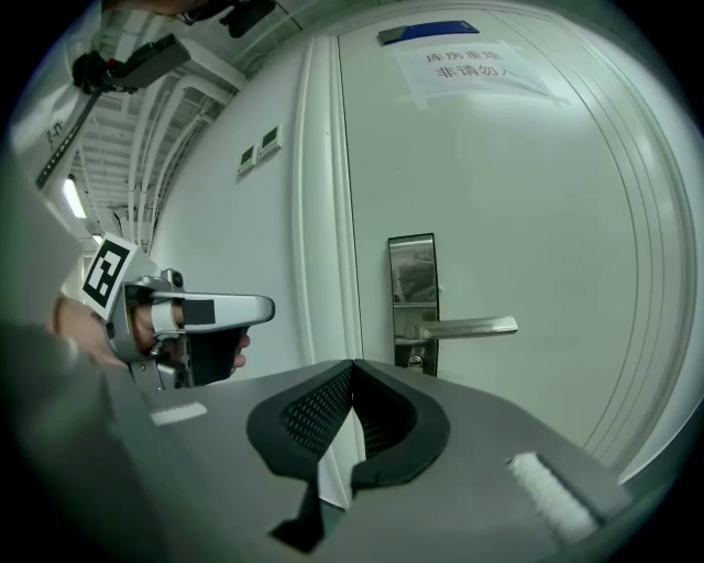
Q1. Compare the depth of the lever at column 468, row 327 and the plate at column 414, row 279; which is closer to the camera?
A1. The lever is closer.

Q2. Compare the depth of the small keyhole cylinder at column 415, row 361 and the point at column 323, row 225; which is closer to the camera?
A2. The small keyhole cylinder at column 415, row 361 is closer.

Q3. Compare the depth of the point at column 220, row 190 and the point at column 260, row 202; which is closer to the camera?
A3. The point at column 260, row 202 is closer.

